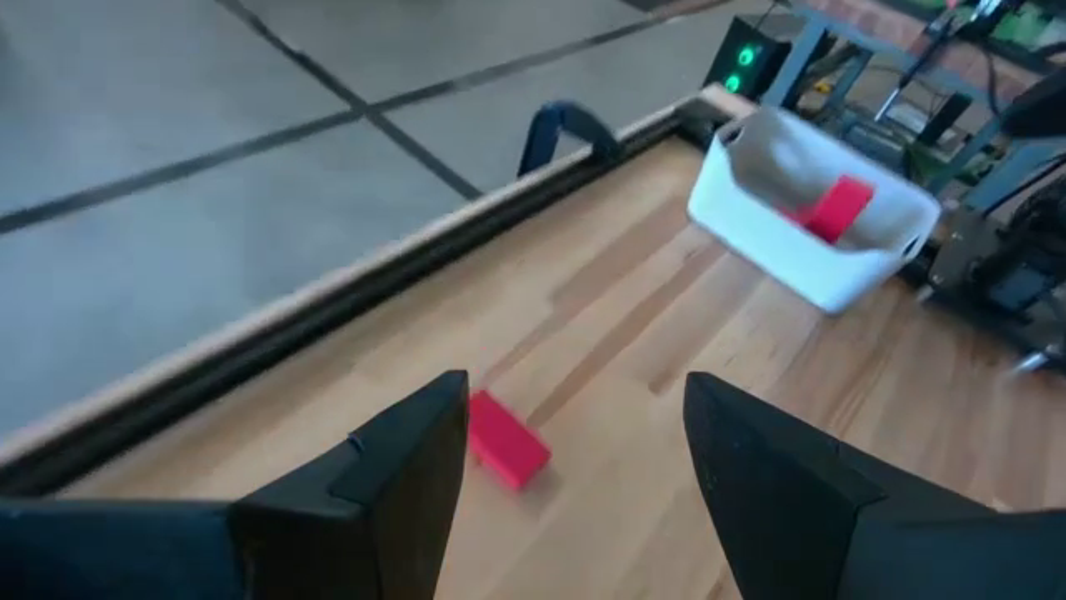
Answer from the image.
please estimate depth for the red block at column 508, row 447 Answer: About 32.1 centimetres.
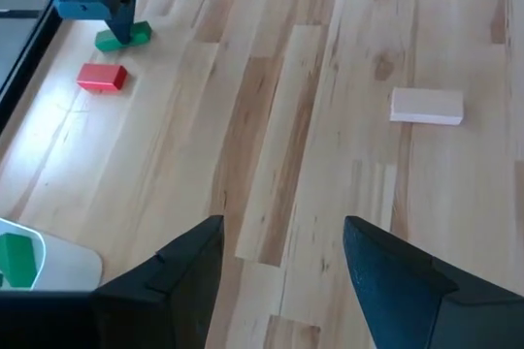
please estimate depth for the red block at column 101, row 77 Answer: About 39.9 centimetres.
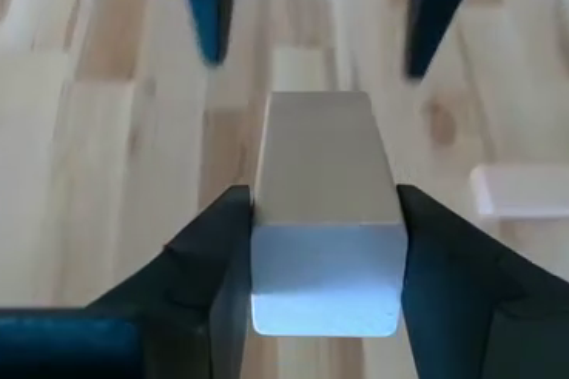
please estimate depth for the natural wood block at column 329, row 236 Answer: About 9.1 centimetres.
